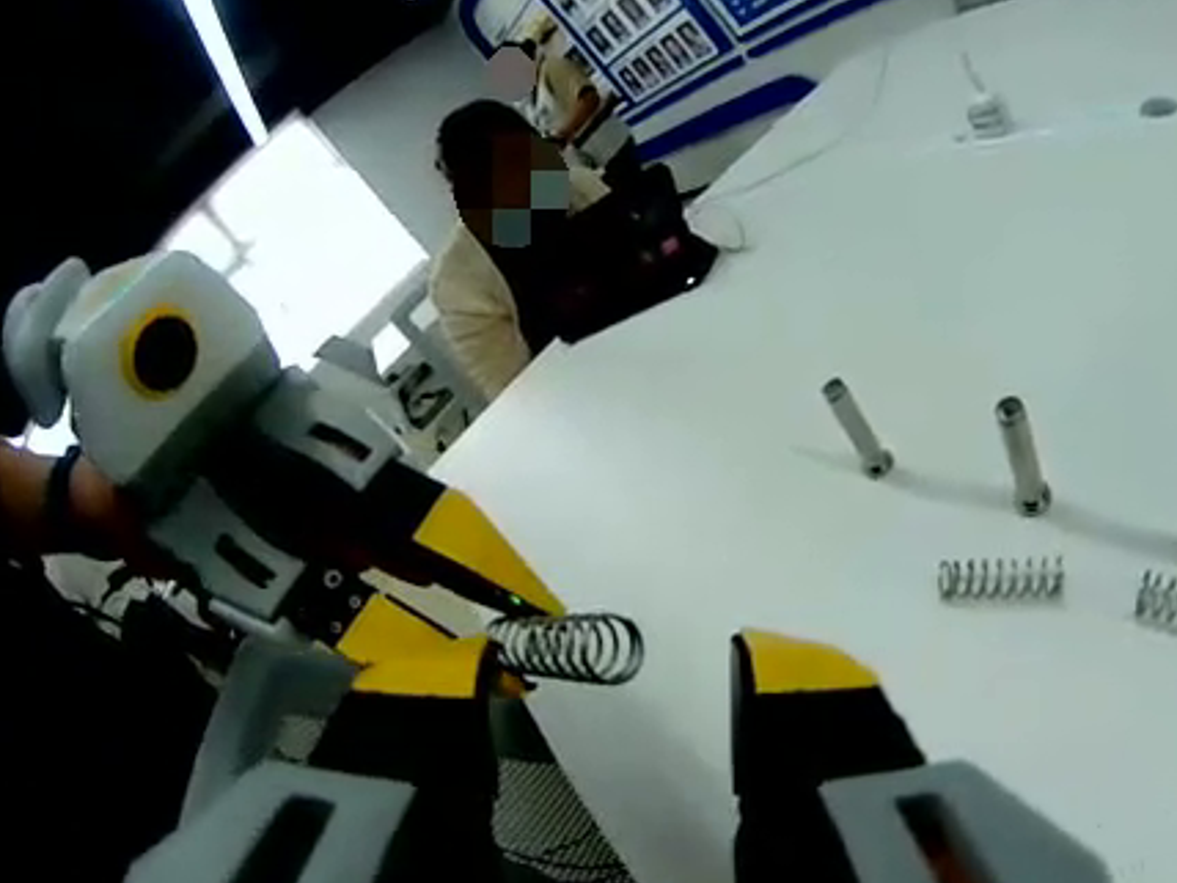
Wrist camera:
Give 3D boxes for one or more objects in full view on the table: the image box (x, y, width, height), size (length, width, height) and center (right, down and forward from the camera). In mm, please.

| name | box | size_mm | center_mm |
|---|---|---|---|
| metal pin | [996, 396, 54, 121] | [16, 9, 57] | [162, 14, 173] |

